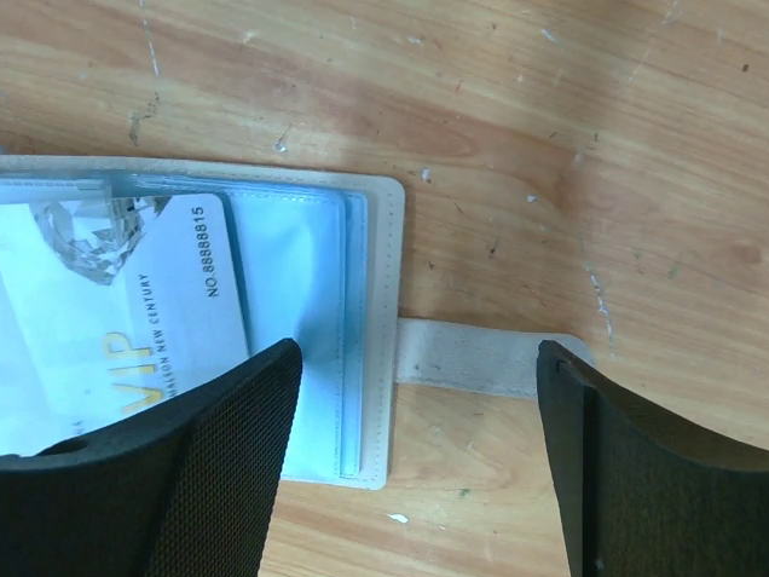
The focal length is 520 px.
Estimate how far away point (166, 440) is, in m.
0.077
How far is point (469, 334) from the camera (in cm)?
15.8
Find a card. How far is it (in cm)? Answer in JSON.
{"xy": [115, 266], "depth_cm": 13.9}
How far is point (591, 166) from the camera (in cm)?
13.9
